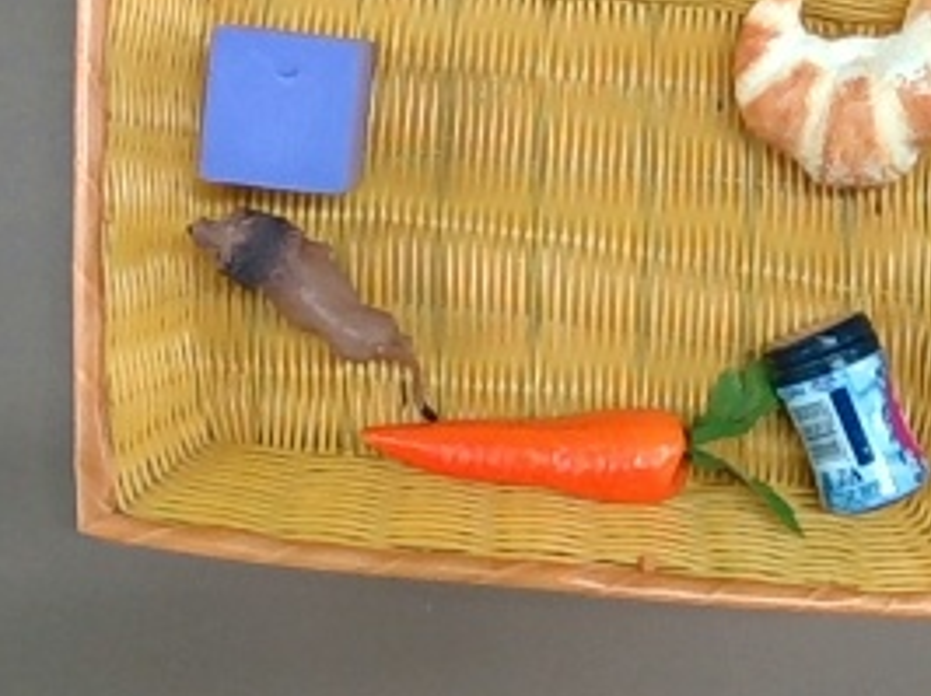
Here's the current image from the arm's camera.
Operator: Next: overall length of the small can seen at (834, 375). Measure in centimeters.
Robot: 7.9 cm.
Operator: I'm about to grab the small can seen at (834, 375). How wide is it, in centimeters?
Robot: 4.2 cm.
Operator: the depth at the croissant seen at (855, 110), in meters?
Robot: 0.552 m.
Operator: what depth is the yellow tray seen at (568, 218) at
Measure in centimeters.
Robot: 60.8 cm.
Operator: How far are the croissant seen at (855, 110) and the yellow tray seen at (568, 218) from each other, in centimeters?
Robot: 13.7 cm.
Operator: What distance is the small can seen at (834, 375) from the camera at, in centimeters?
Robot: 56.6 cm.
